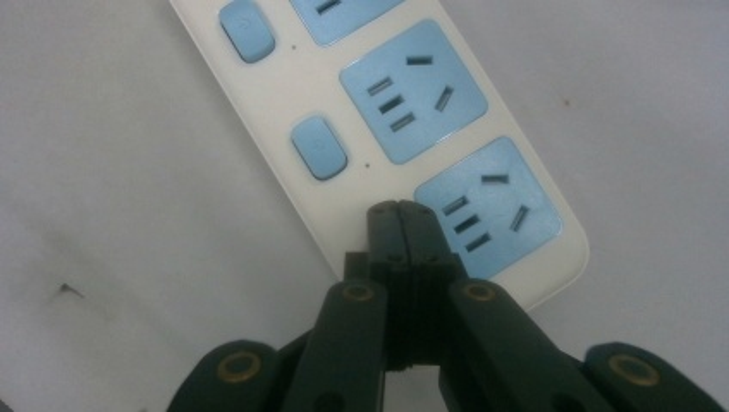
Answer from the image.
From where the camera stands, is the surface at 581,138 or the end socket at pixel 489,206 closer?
the end socket at pixel 489,206
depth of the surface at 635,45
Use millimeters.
145 millimeters
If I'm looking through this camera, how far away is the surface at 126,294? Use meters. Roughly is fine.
0.14 meters
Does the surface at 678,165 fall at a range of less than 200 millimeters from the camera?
yes
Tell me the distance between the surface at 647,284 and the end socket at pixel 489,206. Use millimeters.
85 millimeters
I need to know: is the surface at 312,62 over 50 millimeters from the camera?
yes
